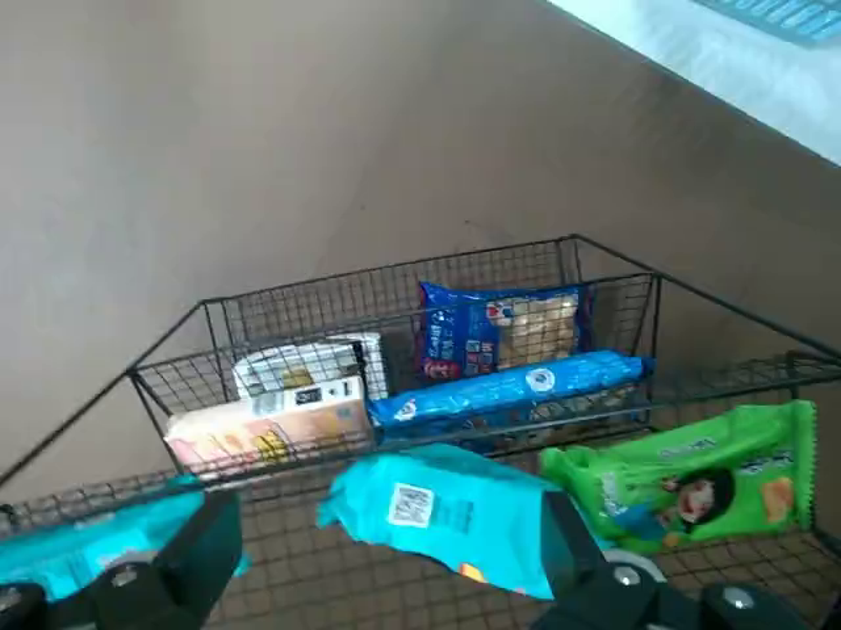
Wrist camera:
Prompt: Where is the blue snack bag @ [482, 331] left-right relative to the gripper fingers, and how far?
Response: 70 mm to the right.

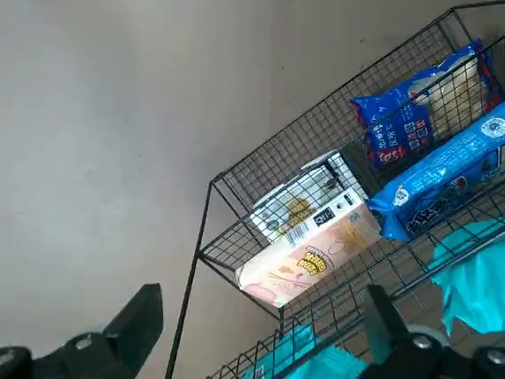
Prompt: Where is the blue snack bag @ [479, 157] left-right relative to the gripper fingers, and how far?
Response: 190 mm to the right.

